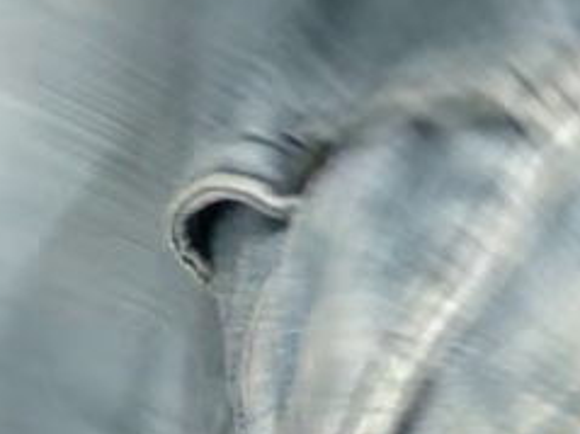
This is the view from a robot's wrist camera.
The z-distance from the camera to pixel (x=200, y=236) is 18.6 cm.
Seen from the camera, pixel (x=149, y=391) lies at a depth of 18.3 cm.
Pixel (x=158, y=258) sits 18.9 cm from the camera.
The vector from pixel (x=61, y=15) to pixel (x=134, y=389) has a length of 9.3 cm.
The straight-line distance between pixel (x=103, y=219) and pixel (x=149, y=391) is 4.3 cm.
